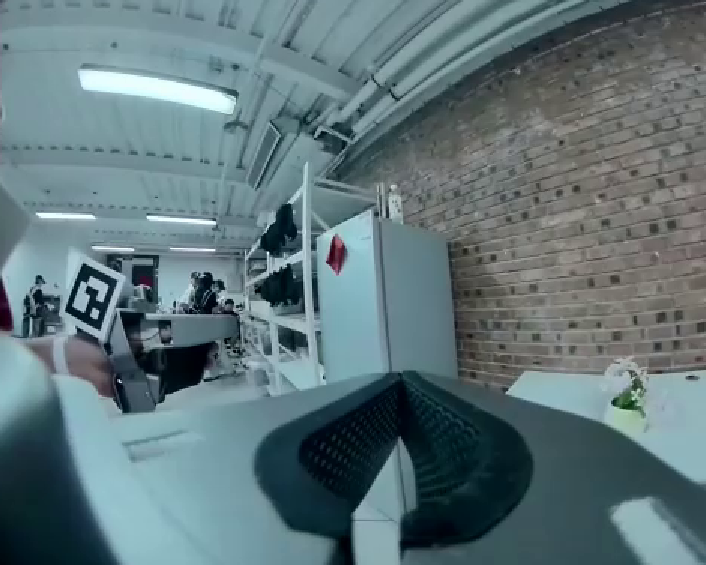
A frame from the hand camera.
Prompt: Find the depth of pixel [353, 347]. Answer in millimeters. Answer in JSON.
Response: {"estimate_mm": 972}

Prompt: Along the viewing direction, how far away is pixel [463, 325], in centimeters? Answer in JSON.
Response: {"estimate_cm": 114.6}

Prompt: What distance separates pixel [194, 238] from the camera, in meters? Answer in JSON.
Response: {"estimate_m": 5.199}

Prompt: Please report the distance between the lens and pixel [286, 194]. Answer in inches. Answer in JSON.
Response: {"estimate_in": 116.9}

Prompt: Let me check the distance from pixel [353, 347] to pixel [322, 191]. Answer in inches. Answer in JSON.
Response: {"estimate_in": 37.8}

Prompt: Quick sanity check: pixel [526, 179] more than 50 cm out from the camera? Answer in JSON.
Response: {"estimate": true}

